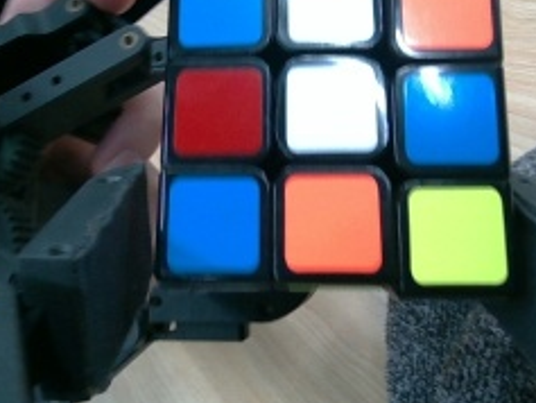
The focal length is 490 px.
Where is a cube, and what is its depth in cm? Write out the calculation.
Pixel: (333, 121)
Edges: (286, 106), (385, 106)
Apparent size = 385 - 286 = 99 px
Real size ≈ 1.6 cm
Depth = focal length · real size / apparent size = 490 · 1.6 / 99 = 7.9 cm
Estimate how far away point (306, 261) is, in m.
0.075
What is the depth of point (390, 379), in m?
0.162
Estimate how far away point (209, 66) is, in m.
0.081
